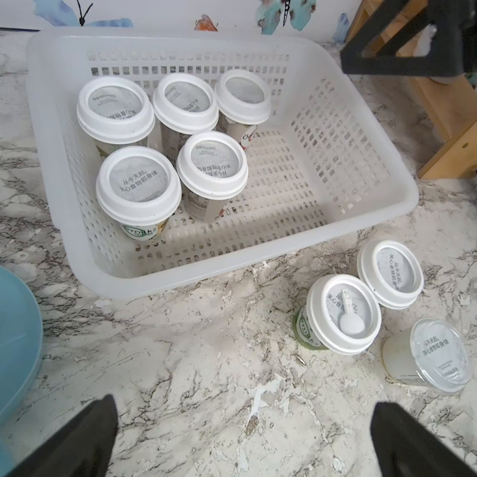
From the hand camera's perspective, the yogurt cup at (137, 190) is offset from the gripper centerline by 0.027 m up.
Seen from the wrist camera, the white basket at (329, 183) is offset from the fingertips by 0.117 m to the right.
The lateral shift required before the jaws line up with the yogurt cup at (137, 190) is 0.089 m to the left.
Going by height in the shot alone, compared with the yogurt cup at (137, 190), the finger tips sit lower.
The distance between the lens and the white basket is 0.379 m.
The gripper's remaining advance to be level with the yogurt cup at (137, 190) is 0.173 m.
